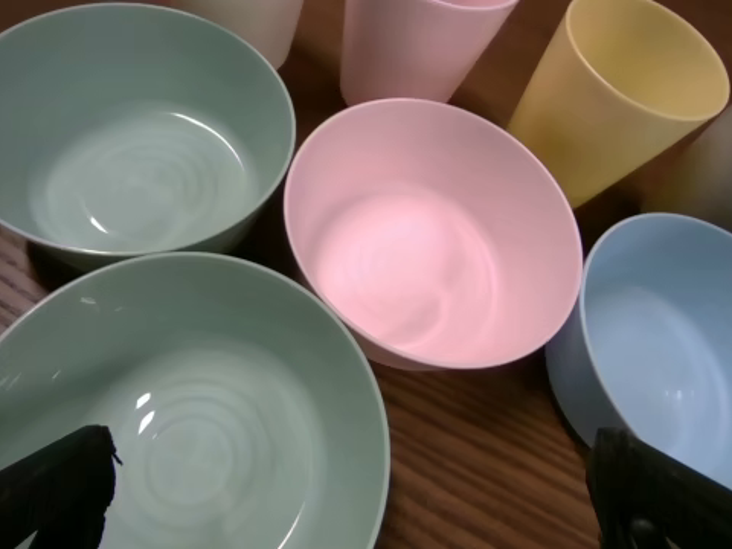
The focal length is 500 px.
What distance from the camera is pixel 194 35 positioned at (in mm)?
218

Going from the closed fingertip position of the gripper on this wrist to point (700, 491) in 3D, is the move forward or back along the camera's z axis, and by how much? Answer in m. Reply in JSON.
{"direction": "back", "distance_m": 0.027}

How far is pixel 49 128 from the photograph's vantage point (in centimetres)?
21.3

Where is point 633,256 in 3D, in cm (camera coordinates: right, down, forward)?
(12.5, -0.8, 23.3)

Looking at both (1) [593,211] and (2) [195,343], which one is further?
(1) [593,211]

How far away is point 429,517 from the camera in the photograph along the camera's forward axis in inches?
7.35

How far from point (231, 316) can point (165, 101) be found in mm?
127

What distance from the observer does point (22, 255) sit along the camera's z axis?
194 mm

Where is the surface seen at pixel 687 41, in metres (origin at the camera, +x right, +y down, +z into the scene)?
(0.143, -0.104, 0.223)

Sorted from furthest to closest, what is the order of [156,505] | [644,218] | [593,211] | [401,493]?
[593,211] → [644,218] → [401,493] → [156,505]

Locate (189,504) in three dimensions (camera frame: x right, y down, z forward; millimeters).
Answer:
(-61, 80, 169)

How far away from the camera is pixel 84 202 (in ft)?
0.688

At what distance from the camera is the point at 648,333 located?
0.247 meters

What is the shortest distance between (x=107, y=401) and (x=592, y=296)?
22.0 centimetres

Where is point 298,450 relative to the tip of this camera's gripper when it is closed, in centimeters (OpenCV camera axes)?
(-2.3, 3.2, 9.0)

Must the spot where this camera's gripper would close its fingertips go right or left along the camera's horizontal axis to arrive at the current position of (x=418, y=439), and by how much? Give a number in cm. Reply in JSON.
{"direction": "right", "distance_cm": 2.4}

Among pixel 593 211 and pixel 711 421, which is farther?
pixel 593 211

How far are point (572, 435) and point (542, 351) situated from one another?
0.125 ft

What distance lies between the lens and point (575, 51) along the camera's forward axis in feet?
0.643

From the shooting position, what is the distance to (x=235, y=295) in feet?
0.568

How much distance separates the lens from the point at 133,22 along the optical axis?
21.2 cm

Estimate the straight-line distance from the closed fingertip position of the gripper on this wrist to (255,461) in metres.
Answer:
0.099

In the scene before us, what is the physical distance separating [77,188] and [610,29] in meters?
0.254

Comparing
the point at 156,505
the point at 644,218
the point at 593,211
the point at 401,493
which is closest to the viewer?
the point at 156,505

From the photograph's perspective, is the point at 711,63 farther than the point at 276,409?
Yes

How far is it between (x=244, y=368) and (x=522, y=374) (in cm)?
12.1
